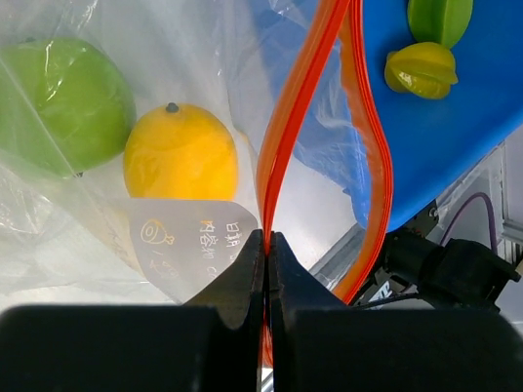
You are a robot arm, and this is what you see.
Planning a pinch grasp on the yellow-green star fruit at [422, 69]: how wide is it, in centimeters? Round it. 6 cm.
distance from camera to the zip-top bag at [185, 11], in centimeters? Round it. 29 cm.
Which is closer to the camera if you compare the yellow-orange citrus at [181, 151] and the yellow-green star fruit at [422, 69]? The yellow-orange citrus.
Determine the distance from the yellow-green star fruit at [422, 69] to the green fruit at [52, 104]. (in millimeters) 349 mm.
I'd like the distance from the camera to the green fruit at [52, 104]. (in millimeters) 220 mm.
